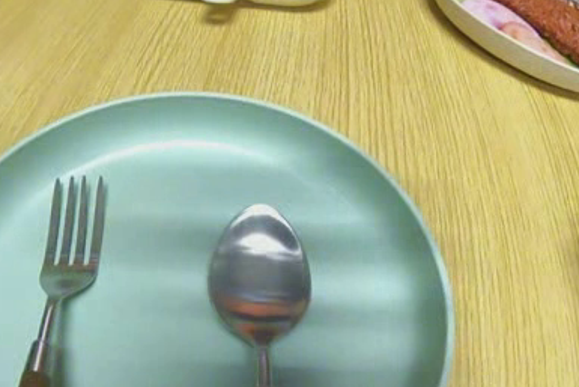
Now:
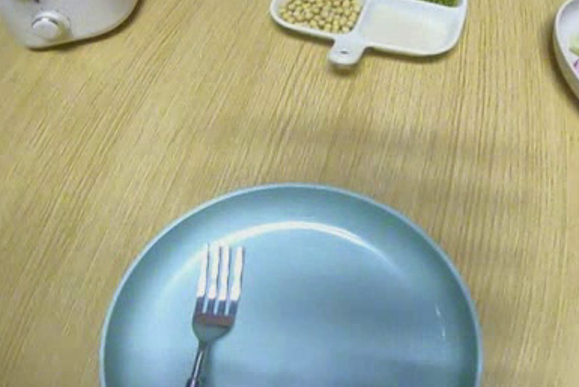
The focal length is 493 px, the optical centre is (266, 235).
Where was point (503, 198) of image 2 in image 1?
[409, 120]
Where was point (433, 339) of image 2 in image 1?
[371, 256]
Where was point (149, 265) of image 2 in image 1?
out of view
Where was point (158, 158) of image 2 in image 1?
[7, 107]
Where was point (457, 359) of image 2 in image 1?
[412, 277]
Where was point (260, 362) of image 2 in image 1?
[138, 317]
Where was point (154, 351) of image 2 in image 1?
out of view
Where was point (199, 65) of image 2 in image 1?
[58, 25]
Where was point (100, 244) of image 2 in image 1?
out of view
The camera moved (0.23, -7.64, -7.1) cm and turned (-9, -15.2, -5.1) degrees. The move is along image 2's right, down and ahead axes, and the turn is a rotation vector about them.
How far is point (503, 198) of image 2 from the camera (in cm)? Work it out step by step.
Same point in image 1: (409, 120)
Lens distortion: too large to triangulate
Depth by eye ≈ 29.3 cm
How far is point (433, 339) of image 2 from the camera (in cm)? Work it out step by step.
Same point in image 1: (371, 256)
Lens distortion: too large to triangulate
Depth by eye ≈ 25.6 cm
